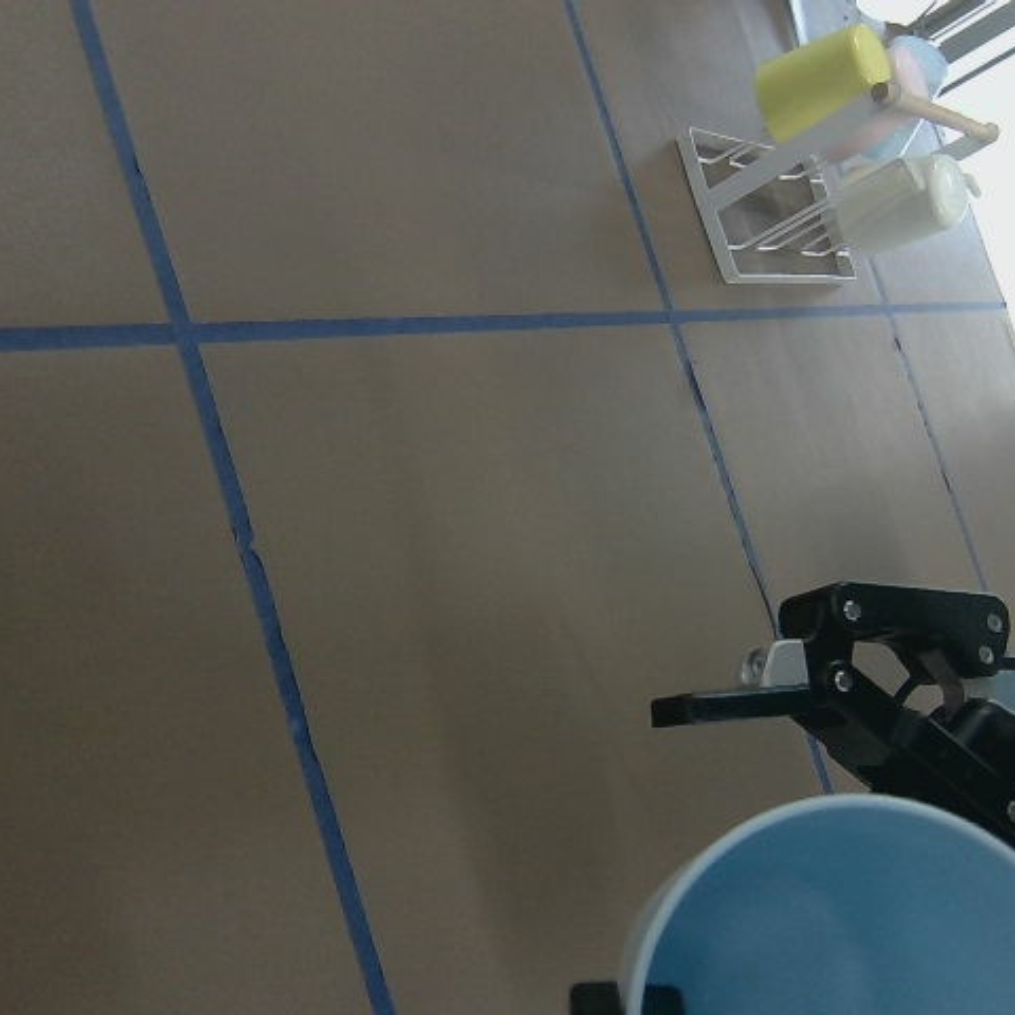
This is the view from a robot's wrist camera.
Input: Jaw opening for the yellow cup seen at (802, 85) (inches)? Tell me briefly.
Output: Around 2.2in across.
Input: Estimate the distance between the camera and the yellow cup seen at (802, 85). [inches] Tell me briefly.
Output: About 29.4in.
Input: Roughly how far is the yellow cup seen at (802, 85) from the light-blue IKEA cup seen at (836, 903) in the actual scene (inches)? Tell me briefly.
Output: About 26.6in.
